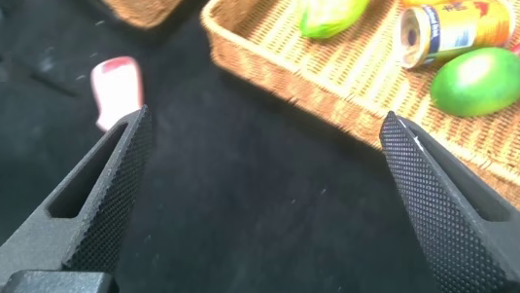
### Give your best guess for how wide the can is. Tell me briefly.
It measures about 5.4 cm.

